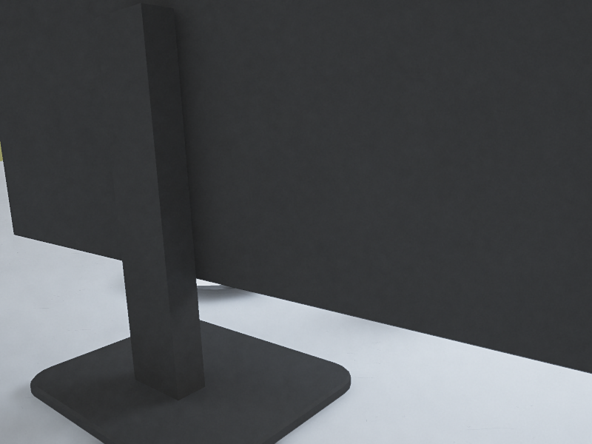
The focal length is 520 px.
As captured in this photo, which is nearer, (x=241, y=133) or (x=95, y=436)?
(x=241, y=133)

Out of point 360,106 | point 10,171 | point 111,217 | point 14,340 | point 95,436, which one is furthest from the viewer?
point 10,171

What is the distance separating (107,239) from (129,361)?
106mm

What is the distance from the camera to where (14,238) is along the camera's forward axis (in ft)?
3.480

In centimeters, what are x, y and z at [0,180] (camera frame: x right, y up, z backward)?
(-144.5, 20.4, -255.8)

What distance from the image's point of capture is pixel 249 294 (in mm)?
637

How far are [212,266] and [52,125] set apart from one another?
0.238 meters

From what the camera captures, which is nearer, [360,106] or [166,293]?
[360,106]

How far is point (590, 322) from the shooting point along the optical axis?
0.702 feet

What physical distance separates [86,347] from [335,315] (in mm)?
249

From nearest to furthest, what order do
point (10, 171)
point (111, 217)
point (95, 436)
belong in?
point (95, 436), point (111, 217), point (10, 171)

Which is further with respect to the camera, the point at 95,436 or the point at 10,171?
the point at 10,171

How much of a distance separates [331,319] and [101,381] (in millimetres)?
234

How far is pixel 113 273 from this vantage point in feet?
2.504

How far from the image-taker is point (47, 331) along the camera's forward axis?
21.62 inches

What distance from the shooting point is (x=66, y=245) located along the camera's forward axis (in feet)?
1.663

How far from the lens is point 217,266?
36.4 centimetres

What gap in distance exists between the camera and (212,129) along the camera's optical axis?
343 millimetres

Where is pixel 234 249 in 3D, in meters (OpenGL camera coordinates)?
(-0.041, -0.018, -0.349)

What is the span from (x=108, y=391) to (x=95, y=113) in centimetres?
22.2

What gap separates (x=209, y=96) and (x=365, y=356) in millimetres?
258

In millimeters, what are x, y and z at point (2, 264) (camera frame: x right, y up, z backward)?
(-475, -69, -848)

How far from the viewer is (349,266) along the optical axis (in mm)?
289
